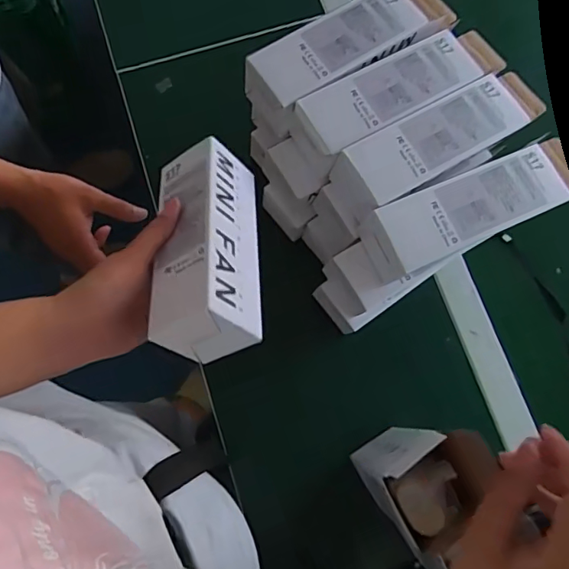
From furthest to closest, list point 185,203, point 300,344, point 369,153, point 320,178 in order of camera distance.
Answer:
point 300,344, point 320,178, point 369,153, point 185,203

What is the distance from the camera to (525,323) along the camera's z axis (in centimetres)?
61.4

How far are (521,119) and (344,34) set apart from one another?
0.185 m

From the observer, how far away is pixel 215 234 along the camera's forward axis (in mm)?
387

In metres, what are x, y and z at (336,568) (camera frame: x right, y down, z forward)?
(0.054, 0.296, 0.533)

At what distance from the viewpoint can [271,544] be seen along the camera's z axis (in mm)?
529

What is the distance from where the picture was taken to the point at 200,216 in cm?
39.5

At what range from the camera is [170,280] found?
0.385 meters

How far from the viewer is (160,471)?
1.246 feet

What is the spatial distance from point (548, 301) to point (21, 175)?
0.610 metres

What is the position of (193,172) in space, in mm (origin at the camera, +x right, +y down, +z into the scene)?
(-77, -95, 432)

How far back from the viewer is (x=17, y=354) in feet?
1.194

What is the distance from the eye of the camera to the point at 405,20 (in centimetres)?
49.9

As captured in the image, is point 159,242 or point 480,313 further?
point 480,313

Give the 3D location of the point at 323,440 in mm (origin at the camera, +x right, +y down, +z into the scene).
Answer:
(44, 175, 575)

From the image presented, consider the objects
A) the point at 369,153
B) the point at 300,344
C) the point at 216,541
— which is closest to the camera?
the point at 216,541

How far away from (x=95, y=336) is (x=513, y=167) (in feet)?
1.264

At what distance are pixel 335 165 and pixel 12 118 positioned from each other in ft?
1.701

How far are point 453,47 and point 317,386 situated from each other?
38.1 centimetres

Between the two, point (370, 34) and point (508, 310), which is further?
point (508, 310)

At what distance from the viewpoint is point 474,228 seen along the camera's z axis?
44.2cm

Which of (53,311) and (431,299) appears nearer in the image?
(53,311)

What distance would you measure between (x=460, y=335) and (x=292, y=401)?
0.210 metres
